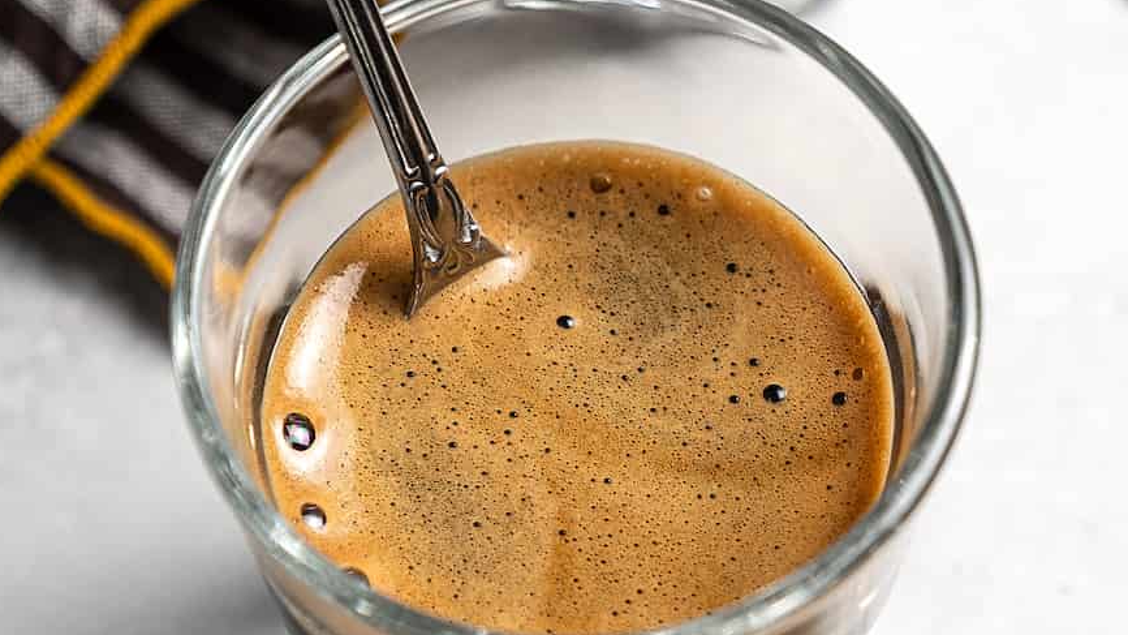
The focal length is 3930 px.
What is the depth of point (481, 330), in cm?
40.0
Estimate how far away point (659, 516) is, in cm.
38.8
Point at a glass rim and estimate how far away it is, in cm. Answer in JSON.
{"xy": [683, 630], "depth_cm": 35.6}
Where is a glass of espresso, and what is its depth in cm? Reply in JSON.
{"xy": [582, 404], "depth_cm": 39.4}
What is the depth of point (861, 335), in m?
0.40
